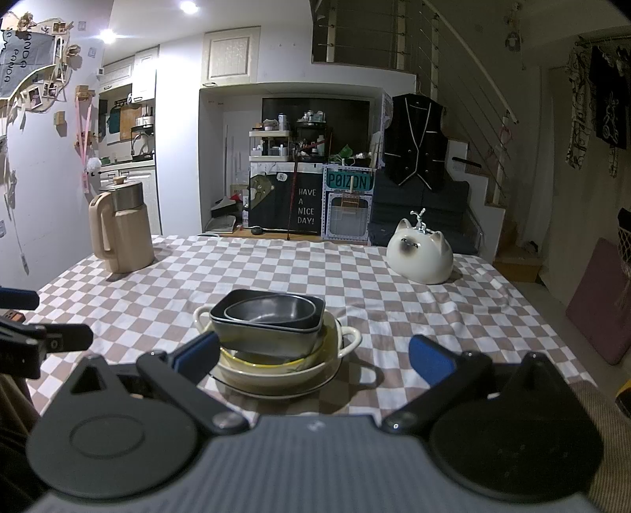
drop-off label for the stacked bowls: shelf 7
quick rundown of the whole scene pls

A table in a home holds a stack of bowls and dishes in the middle, a beige jug on the left and a white cat-shaped container on the right. Behind it are a kitchen area, some shelves and a staircase with a railing. Dark gripper parts fill the bottom of the frame.

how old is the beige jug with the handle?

The photo can't show how old the jug is.

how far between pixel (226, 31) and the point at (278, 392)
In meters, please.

Around 2.45 m.

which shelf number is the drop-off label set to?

It's set to shelf 7.

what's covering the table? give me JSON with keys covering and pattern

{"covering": "tablecloth", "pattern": "checkered"}

